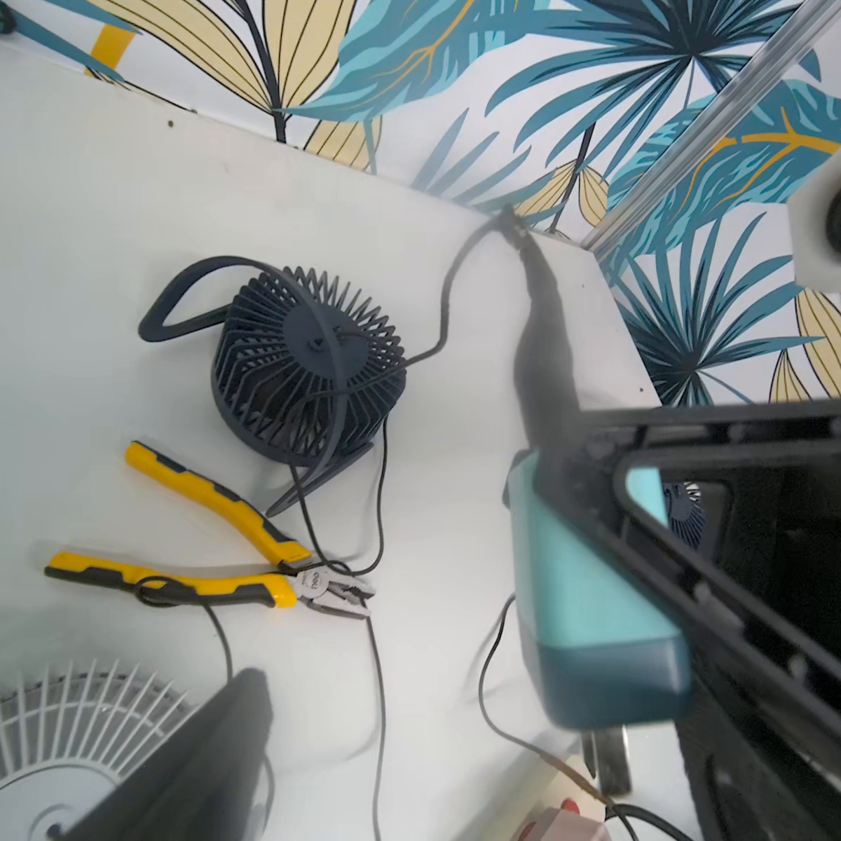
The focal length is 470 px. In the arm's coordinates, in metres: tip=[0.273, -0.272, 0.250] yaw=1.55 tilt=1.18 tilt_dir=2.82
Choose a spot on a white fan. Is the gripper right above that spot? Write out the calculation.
White fan: at (20, 760)
Where the gripper would land: (471, 684)
Gap right in the picture ≈ -0.076 m
Gap up in the picture ≈ -0.011 m
Picture right, in the arm's axes = (cos(yaw), sin(yaw)) = (cos(1.55), sin(1.55)) = (0.021, 1.000)
Picture up, in the arm's axes = (-sin(yaw), cos(yaw)) = (-1.000, 0.021)
Move = gap right * picture right + gap up * picture up = -0.076 * (0.021, 1.000) + (-0.011) * (-1.000, 0.021) = (0.009, -0.076) m
Goal = tip + move = (0.273, -0.272) + (0.009, -0.076) = (0.282, -0.348) m
Distance to move = sqrt(0.009^2 + (-0.076)^2) = 0.077 m
Lined up (within 0.02 m)? 0.077 >= 0.02, so no
